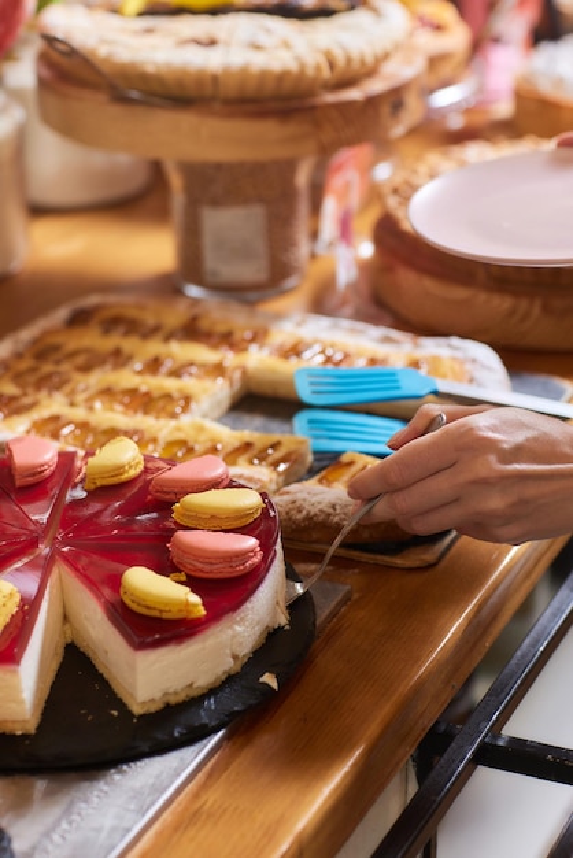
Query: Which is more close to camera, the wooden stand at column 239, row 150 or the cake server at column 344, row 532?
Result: cake server
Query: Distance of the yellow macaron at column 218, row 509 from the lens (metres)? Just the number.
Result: 0.967
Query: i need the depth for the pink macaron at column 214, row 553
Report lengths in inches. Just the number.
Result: 37.0
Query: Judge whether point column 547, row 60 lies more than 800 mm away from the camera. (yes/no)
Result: yes
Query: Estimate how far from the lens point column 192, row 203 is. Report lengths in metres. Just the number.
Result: 1.393
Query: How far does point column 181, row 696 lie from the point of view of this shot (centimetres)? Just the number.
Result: 93.4
